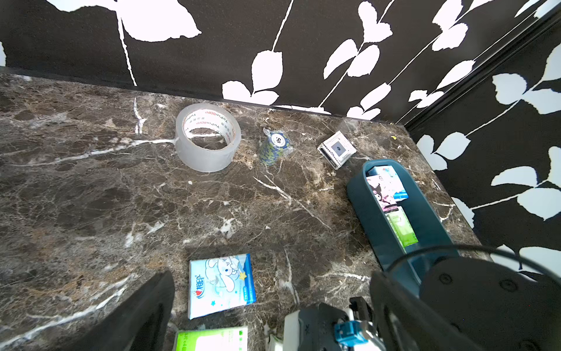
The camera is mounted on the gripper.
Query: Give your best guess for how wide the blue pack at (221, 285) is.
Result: 7.3 cm
